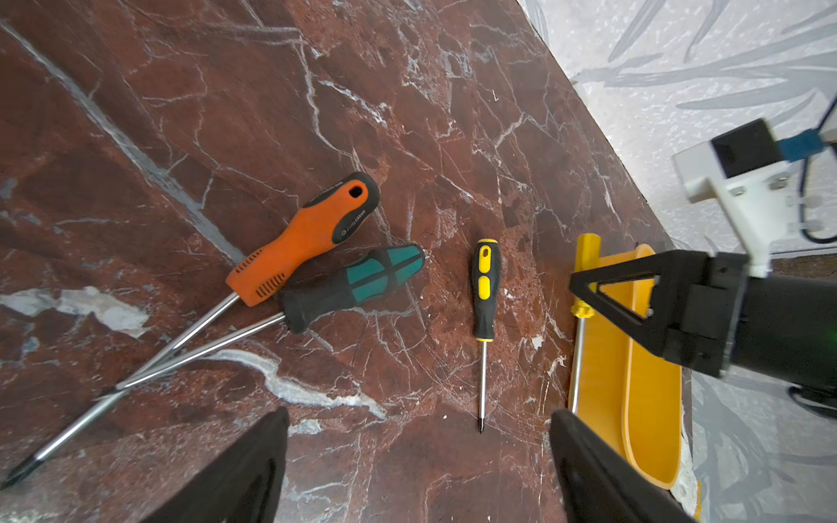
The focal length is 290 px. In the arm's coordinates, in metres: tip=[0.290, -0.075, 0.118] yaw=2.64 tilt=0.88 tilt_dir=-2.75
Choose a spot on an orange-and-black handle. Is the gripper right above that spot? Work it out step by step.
Orange-and-black handle: pixel (327, 220)
Spot straight below the gripper: (311, 375)
Gap right in the picture ~ -0.004 m
Gap up in the picture ~ 0.083 m
Picture right, in the arm's axes = (cos(yaw), sin(yaw)) = (cos(2.64), sin(2.64)) = (-0.877, 0.481)
Picture up, in the arm's axes = (-sin(yaw), cos(yaw)) = (-0.481, -0.877)
Move = gap right * picture right + gap up * picture up = -0.004 * (-0.877, 0.481) + 0.083 * (-0.481, -0.877) = (-0.036, -0.075) m
New position = tip + move = (0.290, -0.075) + (-0.036, -0.075) = (0.254, -0.150) m
Length of the move = sqrt((-0.036)**2 + (-0.075)**2) = 0.083 m
Lined up (within 0.02 m)? 0.083 >= 0.02, so no
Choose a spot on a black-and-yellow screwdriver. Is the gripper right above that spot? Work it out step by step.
Black-and-yellow screwdriver: pixel (486, 262)
Spot straight below the gripper: (311, 375)
Gap right in the picture ~ 0.137 m
Gap up in the picture ~ 0.075 m
Picture right, in the arm's axes = (cos(yaw), sin(yaw)) = (cos(2.64), sin(2.64)) = (-0.877, 0.481)
Picture up, in the arm's axes = (-sin(yaw), cos(yaw)) = (-0.481, -0.877)
Move = gap right * picture right + gap up * picture up = 0.137 * (-0.877, 0.481) + 0.075 * (-0.481, -0.877) = (-0.156, 0.000) m
New position = tip + move = (0.290, -0.075) + (-0.156, 0.000) = (0.134, -0.075) m
Length of the move = sqrt((-0.156)**2 + 0.000**2) = 0.156 m
Lined up (within 0.02 m)? 0.156 >= 0.02, so no
